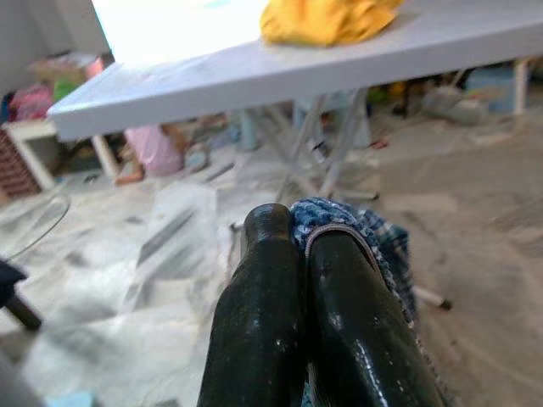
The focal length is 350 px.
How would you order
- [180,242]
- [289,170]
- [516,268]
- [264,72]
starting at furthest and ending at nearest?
[180,242], [516,268], [289,170], [264,72]

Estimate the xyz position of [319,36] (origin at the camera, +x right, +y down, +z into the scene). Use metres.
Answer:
(0.062, -0.235, 0.484)

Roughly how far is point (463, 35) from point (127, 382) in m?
1.052

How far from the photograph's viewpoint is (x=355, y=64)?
1.417 ft

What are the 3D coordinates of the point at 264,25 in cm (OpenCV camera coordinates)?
(-1.8, -28.6, 55.2)

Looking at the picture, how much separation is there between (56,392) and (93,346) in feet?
0.446

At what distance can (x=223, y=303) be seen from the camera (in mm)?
65

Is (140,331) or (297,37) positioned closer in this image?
(297,37)

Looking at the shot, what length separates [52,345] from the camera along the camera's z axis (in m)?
1.047

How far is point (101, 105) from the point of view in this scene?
44.5 centimetres

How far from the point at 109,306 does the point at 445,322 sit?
102.5cm

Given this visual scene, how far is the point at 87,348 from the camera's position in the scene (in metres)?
1.021

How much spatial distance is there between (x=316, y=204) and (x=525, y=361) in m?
0.989

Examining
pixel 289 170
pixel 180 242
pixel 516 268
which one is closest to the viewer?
pixel 289 170

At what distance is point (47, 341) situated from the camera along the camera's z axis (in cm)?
106.1

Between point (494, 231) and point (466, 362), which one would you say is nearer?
point (466, 362)

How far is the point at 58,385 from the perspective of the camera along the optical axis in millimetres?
940

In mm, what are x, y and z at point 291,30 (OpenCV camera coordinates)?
(24, -256, 512)

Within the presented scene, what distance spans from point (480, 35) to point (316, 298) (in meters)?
0.495

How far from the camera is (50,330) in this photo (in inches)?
43.21

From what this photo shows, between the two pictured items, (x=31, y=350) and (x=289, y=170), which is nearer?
(x=289, y=170)

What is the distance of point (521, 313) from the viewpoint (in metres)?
0.886

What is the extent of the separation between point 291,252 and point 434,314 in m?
0.993
